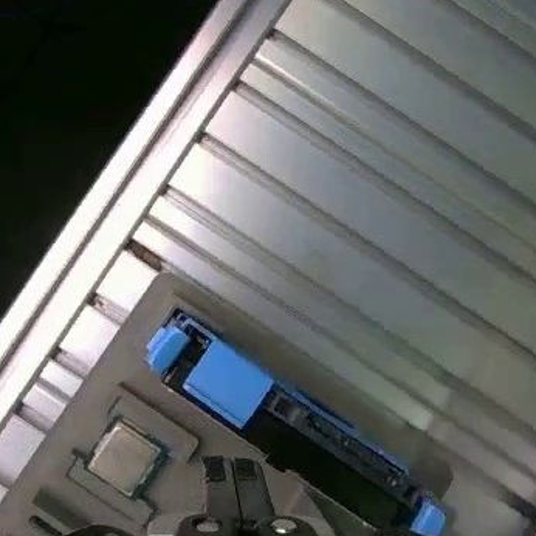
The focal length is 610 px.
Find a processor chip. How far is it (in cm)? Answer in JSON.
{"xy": [126, 456], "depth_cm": 35.0}
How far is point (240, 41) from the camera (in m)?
0.383
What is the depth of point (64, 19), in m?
1.211
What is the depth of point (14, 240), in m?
1.187
